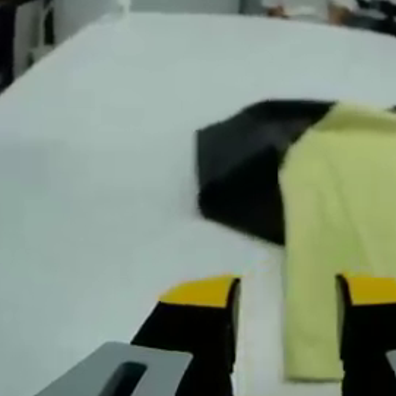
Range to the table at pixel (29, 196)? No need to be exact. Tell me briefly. 31 centimetres, roughly.
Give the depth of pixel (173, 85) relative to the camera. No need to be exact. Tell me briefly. About 50 centimetres from the camera.
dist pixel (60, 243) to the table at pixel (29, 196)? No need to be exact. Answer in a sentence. The distance is about 8 centimetres.
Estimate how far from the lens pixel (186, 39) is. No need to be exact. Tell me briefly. Estimated at 70 centimetres.
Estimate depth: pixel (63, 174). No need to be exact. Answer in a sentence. Pixel (63, 174) sits about 33 centimetres away.
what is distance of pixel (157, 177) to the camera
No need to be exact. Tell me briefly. Estimated at 33 centimetres.
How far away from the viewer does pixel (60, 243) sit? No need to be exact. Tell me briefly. 27 centimetres.
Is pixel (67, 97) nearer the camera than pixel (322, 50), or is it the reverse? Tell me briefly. Should be pixel (67, 97).
